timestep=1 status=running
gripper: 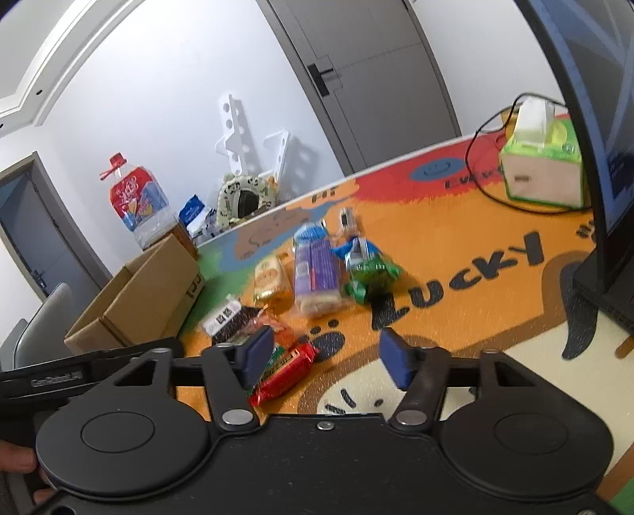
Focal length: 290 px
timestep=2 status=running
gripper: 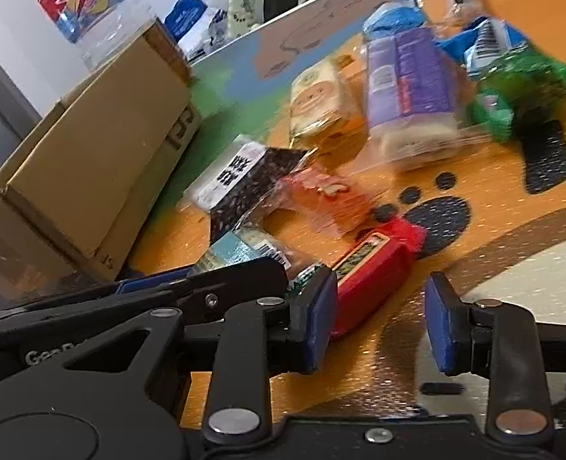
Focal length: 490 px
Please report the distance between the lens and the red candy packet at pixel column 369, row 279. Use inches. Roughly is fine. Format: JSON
{"answer_in": 7}
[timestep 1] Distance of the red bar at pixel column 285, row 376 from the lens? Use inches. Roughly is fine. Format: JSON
{"answer_in": 8}
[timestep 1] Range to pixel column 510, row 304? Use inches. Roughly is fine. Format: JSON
{"answer_in": 7}
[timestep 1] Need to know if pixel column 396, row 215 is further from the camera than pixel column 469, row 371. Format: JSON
{"answer": true}
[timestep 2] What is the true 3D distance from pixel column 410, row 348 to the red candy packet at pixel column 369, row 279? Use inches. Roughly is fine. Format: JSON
{"answer_in": 1}
